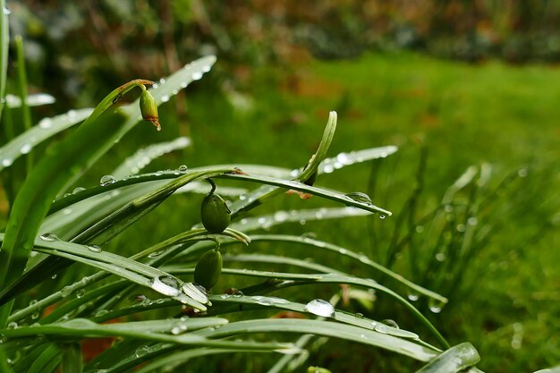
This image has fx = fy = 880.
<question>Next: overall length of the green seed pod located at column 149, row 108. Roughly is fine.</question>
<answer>14 mm</answer>
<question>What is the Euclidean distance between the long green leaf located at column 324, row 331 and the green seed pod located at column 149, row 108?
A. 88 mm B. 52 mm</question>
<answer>A. 88 mm</answer>
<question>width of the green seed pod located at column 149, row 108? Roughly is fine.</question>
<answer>5 mm</answer>
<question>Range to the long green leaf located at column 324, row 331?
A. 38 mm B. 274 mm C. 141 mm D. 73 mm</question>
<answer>B. 274 mm</answer>
